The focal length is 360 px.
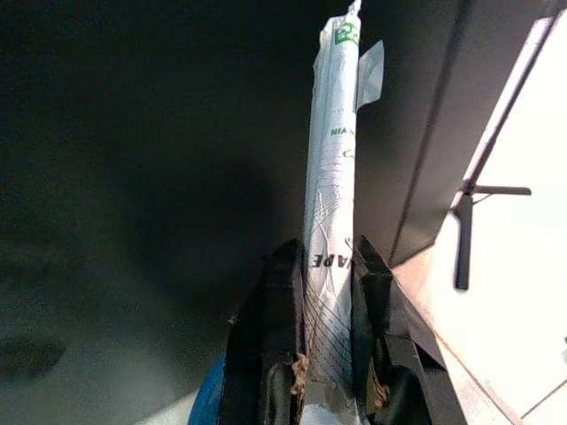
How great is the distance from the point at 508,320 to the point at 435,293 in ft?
0.472

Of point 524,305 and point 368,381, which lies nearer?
point 368,381

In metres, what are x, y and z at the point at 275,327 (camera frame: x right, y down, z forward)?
(-0.002, 0.022, 0.068)

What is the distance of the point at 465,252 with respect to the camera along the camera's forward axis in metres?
0.798

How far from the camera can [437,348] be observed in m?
0.071

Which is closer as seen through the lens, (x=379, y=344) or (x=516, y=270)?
(x=379, y=344)

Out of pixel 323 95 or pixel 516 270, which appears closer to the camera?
pixel 323 95

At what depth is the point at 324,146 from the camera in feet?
0.344

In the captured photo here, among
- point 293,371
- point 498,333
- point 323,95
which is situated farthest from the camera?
point 498,333

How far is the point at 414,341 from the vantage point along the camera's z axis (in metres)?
0.068

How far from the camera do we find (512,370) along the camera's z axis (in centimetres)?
67.9

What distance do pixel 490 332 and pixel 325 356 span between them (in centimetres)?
79.4

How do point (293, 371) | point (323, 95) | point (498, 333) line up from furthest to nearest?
point (498, 333) → point (323, 95) → point (293, 371)

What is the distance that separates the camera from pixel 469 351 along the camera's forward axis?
0.707 metres

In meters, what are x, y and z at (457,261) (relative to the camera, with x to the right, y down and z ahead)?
(0.395, 0.121, 0.814)

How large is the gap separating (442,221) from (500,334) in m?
0.250

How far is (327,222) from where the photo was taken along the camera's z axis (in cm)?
9.2

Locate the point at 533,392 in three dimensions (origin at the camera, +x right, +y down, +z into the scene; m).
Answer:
(0.457, 0.336, 0.655)

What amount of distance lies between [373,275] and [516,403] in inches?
30.46

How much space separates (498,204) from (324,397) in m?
0.962

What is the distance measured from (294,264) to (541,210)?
3.246 ft

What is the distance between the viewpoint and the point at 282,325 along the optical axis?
0.068m

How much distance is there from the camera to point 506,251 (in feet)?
2.681
